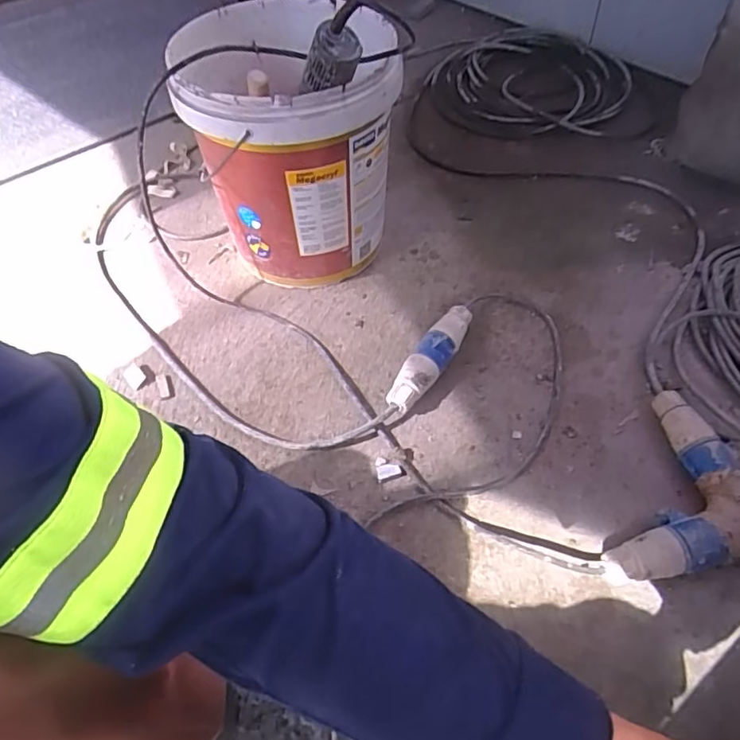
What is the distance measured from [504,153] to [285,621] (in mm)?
1121

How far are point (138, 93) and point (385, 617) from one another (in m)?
1.283

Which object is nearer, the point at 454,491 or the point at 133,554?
the point at 133,554

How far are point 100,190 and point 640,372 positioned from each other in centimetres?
99.6

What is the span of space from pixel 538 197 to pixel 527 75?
0.476 metres

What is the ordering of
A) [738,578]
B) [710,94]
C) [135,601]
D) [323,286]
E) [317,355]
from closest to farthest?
[135,601] < [738,578] < [317,355] < [323,286] < [710,94]

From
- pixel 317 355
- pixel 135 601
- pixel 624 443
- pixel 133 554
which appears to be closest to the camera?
pixel 133 554

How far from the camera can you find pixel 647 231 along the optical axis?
96.1cm

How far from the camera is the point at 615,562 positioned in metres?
0.592

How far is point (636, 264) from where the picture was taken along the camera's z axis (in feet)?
2.976

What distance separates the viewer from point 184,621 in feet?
0.800

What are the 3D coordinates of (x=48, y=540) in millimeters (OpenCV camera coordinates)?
(-106, 56, 184)

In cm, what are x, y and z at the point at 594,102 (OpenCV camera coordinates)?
(49.2, -58.6, 122.7)

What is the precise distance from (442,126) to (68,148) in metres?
0.771

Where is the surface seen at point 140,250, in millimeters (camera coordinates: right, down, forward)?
(-400, -209, 977)

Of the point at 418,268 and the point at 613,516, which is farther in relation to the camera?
the point at 418,268

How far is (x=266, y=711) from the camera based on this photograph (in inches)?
18.17

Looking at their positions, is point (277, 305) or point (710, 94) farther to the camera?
point (710, 94)

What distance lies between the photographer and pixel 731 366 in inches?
30.01

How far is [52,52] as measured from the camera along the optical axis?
1143 millimetres

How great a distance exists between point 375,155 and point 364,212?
0.085 m

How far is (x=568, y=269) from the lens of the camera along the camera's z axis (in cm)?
89.6

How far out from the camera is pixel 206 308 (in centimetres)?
88.2
